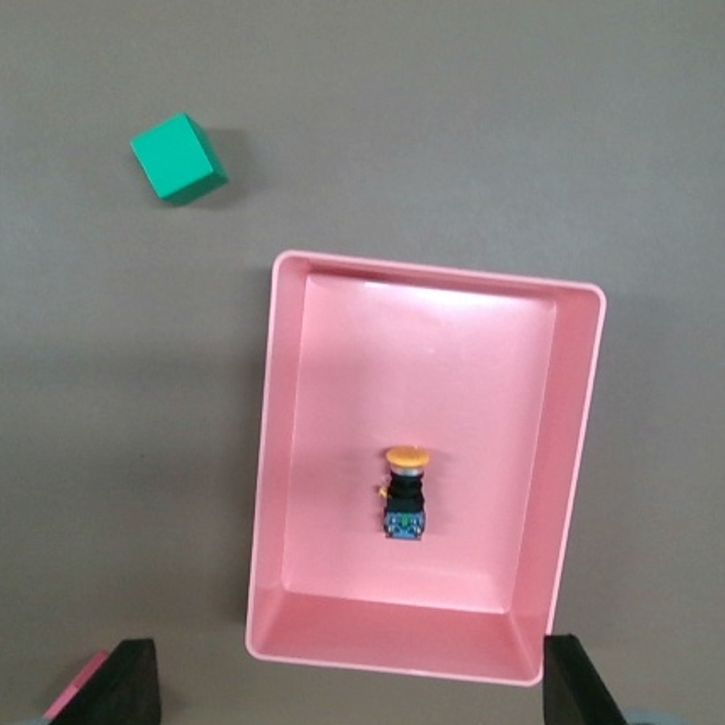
For this image, determine the depth of the green cube. Reply in plain English.
Answer: I'd say 502 mm.
Estimate the green cube's real width, not how big it looks in the image. Reply in plain English.
Answer: Roughly 55 mm.
Estimate depth: the pink bin. Reply in plain English.
Answer: About 578 mm.
